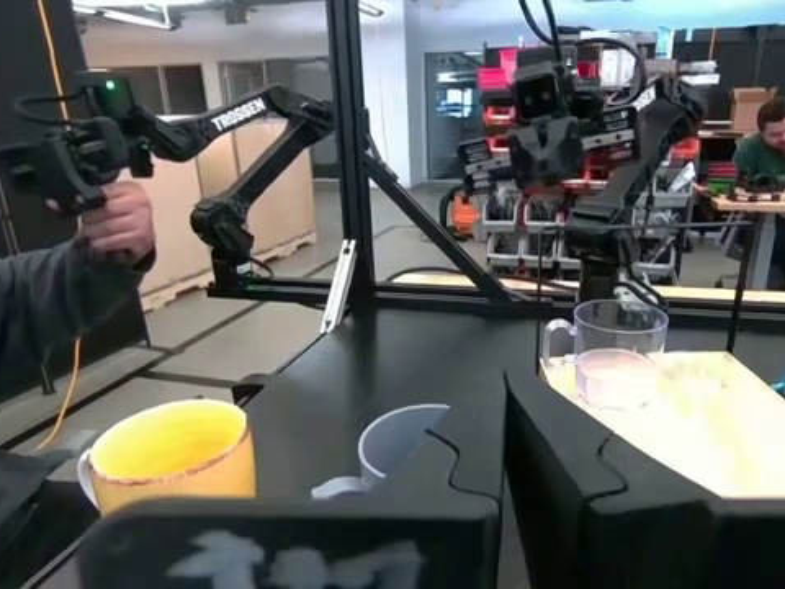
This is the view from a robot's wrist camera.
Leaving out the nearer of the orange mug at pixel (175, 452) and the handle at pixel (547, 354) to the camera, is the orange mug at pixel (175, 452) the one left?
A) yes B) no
B) no
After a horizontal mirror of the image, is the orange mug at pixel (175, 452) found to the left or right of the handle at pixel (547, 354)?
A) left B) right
B) right
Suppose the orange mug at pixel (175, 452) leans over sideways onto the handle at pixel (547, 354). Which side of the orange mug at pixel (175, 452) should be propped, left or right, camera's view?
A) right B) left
A) right
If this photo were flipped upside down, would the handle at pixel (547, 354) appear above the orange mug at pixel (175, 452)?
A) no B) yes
A) no
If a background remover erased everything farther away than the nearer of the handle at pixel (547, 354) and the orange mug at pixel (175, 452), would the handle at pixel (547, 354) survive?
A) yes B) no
B) no
